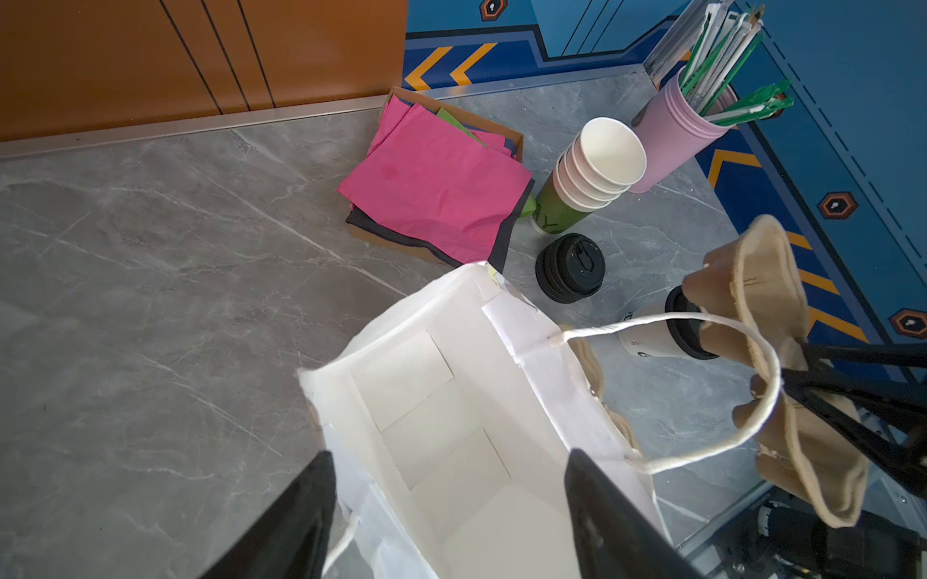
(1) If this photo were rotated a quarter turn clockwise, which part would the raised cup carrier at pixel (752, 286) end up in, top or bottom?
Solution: bottom
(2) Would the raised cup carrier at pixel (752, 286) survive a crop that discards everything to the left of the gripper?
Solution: yes
